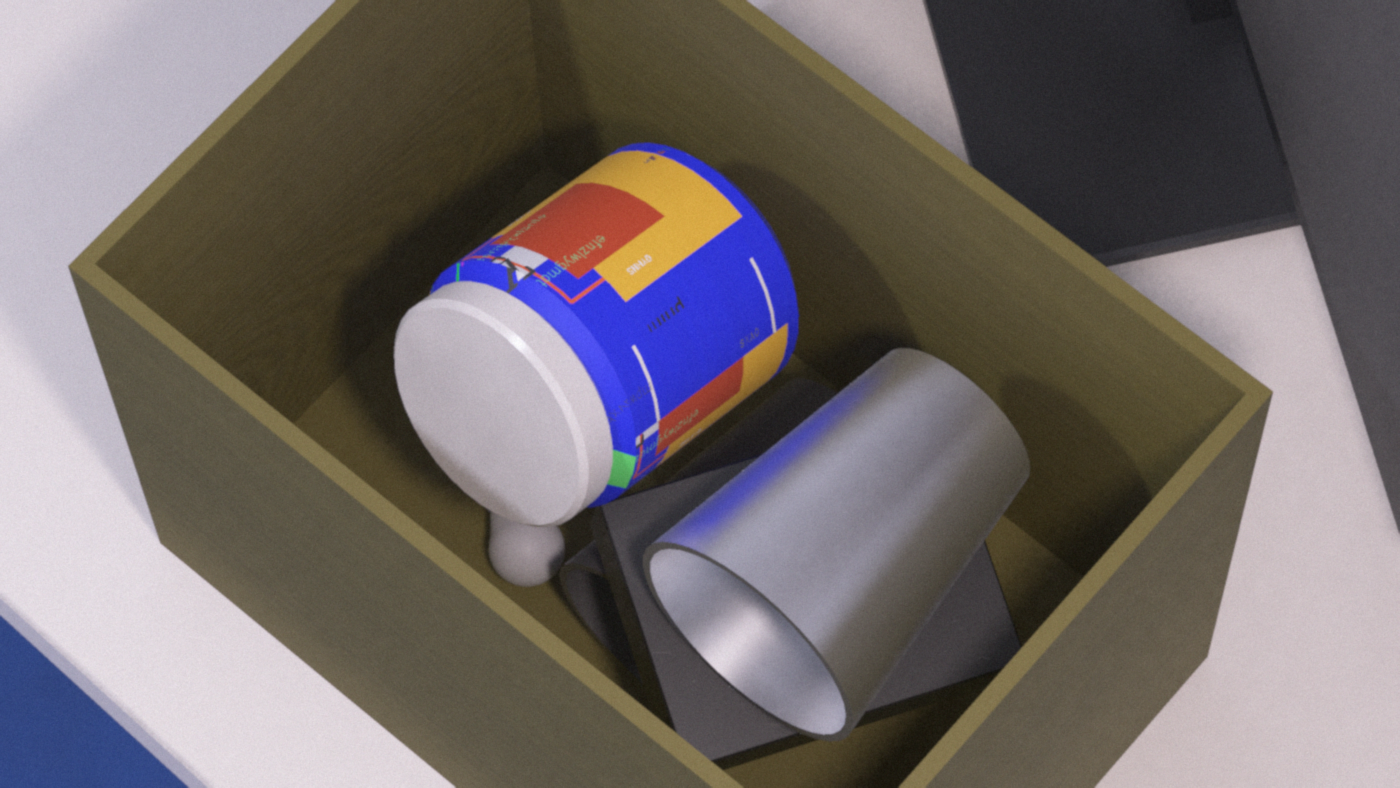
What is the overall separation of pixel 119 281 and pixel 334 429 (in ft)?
0.666

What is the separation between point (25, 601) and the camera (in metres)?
1.534

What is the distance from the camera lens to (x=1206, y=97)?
159.5 centimetres

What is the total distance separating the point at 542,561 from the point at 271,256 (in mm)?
147

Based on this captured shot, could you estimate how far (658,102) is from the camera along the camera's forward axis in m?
1.474

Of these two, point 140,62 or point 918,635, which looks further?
point 140,62

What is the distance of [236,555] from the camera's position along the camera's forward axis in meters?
1.474

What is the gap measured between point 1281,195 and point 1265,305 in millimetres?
40

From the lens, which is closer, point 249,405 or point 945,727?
point 249,405

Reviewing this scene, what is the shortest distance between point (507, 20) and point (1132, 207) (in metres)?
0.243

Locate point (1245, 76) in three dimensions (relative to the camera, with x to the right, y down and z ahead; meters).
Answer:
(0.194, -0.113, 1.598)

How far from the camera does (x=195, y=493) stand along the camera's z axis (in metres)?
1.448

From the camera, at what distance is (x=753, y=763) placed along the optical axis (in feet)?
4.931

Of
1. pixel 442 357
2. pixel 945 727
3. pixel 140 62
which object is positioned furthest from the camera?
pixel 140 62

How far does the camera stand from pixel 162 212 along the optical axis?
135.8 centimetres

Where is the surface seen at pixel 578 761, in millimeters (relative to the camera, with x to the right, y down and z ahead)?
(-37, 111, 1358)

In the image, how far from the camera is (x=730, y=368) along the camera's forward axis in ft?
4.573
